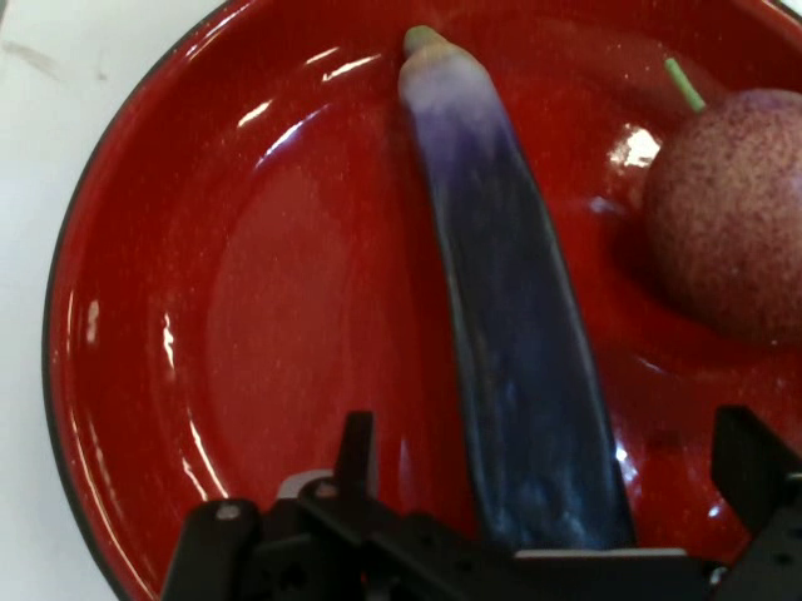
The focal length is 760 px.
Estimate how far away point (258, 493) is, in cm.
22.3
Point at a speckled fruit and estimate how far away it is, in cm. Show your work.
Location: (733, 212)
Edge pixels: (721, 102), (721, 332)
Span in pixels = 332 - 102 = 230 px
True span ≈ 5.9 cm
Distance = focal length · true span / span in pixels = 760 · 5.9 / 230 = 19.5 cm
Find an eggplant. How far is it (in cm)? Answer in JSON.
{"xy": [514, 326], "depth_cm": 19.4}
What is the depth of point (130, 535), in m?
0.195
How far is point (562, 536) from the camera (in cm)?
17.8
